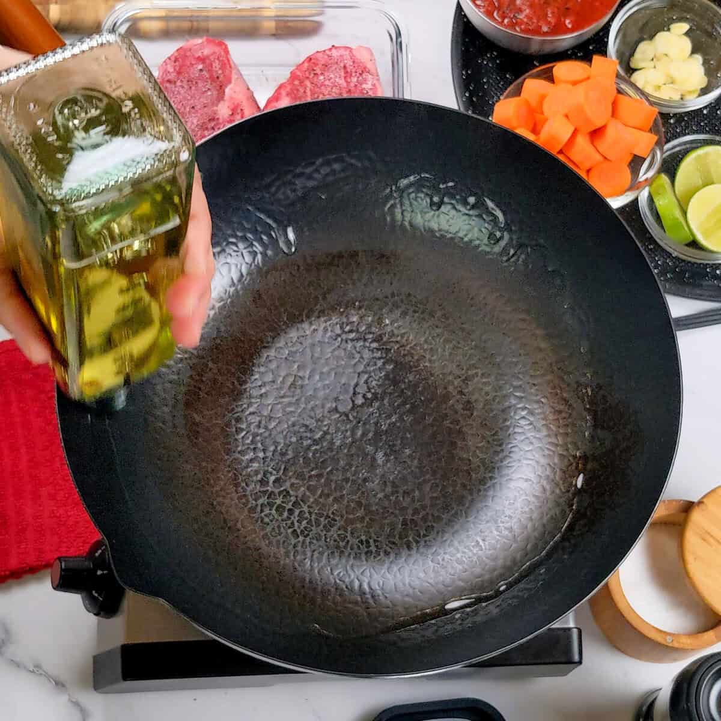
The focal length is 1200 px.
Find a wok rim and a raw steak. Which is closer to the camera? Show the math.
Wok rim: at (471, 660), depth ~ 60.0 cm
Raw steak: at (329, 77), depth ~ 77.2 cm
Comparison: 60.0 < 77.2
Closer: wok rim
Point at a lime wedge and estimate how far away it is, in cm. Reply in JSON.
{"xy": [670, 209], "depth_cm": 77.4}
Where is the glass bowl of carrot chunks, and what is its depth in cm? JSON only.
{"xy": [589, 123], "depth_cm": 75.3}
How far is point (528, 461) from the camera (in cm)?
68.3
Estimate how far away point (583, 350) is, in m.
0.68
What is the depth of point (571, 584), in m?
0.63
